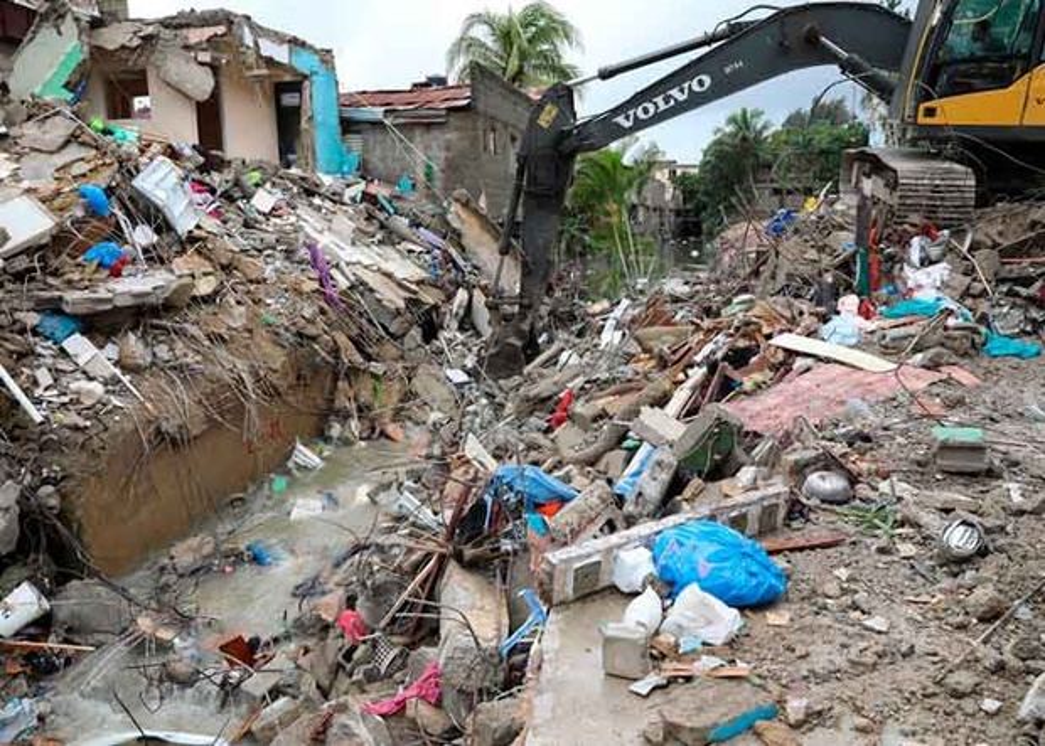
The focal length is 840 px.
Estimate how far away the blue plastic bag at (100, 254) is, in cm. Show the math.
Edges: (82, 254), (124, 254)
Actual size ≈ 37.8 cm
Size in pixels = 124 - 82 = 42 px
Distance = focal length * actual size / size in pixels = 840 * 37.8 / 42 = 756.0 cm
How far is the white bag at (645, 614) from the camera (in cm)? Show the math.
Edges: (651, 587), (634, 628)
Actual size ≈ 16.8 cm
Size in pixels = sqrt((651 - 634)^2 + (628 - 587)^2) = 44 px
Distance = focal length * actual size / size in pixels = 840 * 16.8 / 44 = 320.7 cm
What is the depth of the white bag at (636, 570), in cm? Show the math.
Edges: (634, 546), (634, 593)
Actual size ≈ 19.6 cm
Size in pixels = 593 - 546 = 47 px
Distance = focal length * actual size / size in pixels = 840 * 19.6 / 47 = 350.3 cm
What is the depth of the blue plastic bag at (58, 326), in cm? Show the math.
Edges: (35, 327), (81, 327)
Actual size ≈ 37.5 cm
Size in pixels = 81 - 35 = 46 px
Distance = focal length * actual size / size in pixels = 840 * 37.5 / 46 = 684.8 cm
